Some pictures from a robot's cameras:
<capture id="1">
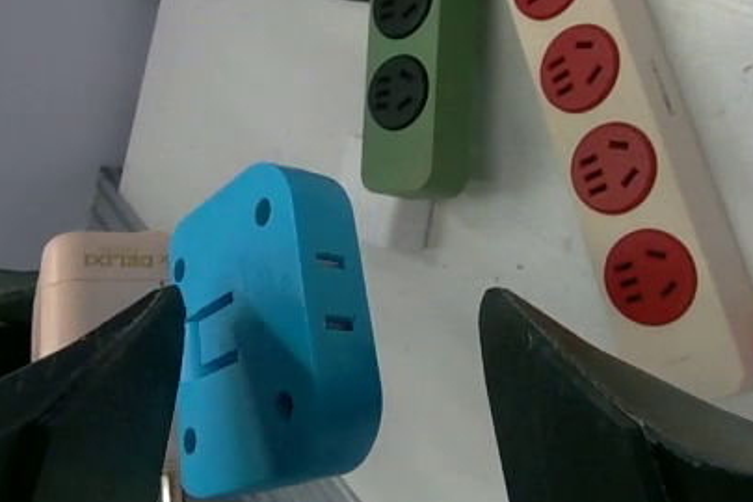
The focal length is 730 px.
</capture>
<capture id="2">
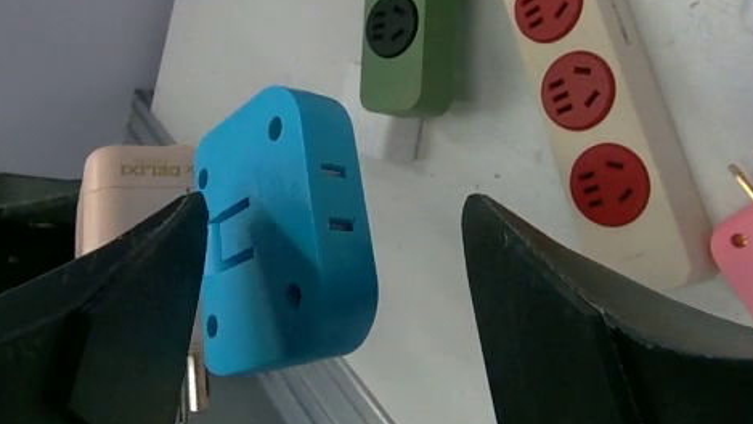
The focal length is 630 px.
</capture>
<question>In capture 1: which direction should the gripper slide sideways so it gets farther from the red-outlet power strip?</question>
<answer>Left.</answer>
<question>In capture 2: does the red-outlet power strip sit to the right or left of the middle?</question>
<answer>Right.</answer>
